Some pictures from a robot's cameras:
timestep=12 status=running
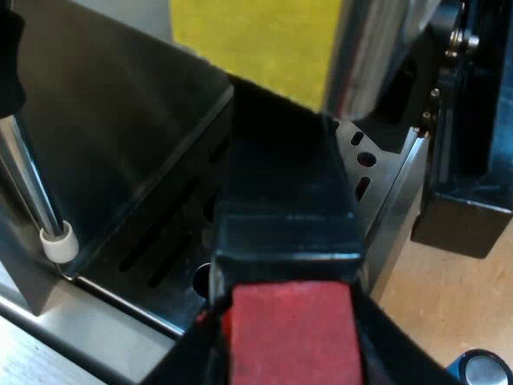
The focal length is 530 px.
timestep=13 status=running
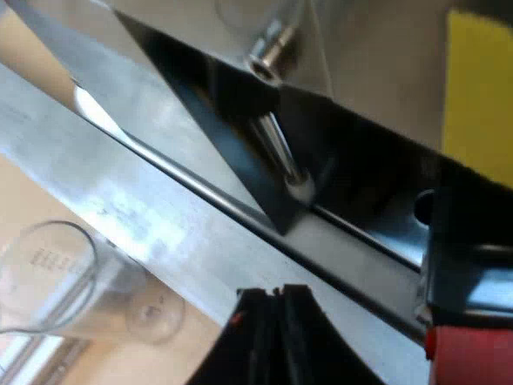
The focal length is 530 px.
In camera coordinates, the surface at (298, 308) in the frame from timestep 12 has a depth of 0.082 metres.
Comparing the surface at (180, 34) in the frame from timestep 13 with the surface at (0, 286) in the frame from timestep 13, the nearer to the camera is the surface at (180, 34) in the frame from timestep 13.
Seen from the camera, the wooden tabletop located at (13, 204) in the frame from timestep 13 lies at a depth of 0.399 metres.
